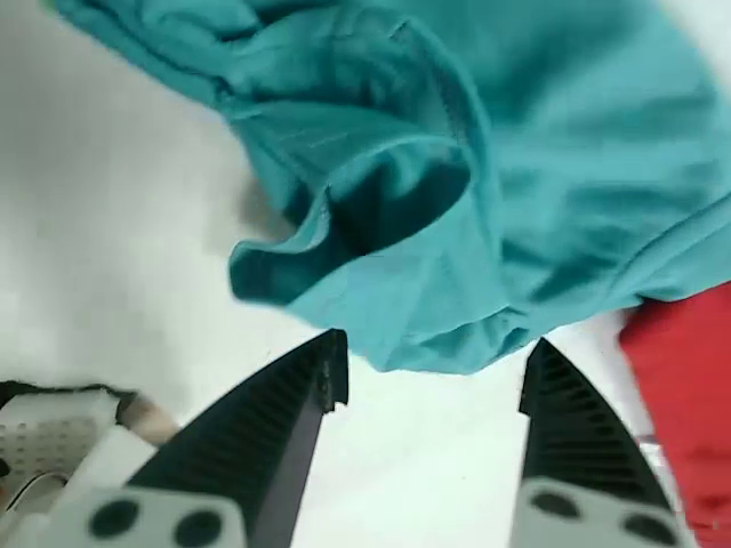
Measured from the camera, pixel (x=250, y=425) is 3.7 inches away.
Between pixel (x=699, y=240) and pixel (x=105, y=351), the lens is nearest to pixel (x=699, y=240).
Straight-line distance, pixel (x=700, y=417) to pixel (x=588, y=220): 3.8 inches.
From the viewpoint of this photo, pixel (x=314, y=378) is 4.4 inches away.
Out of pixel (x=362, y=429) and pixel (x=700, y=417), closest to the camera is pixel (x=700, y=417).
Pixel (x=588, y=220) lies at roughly 6.8 inches from the camera.
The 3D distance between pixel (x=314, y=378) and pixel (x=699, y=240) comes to 5.1 inches.
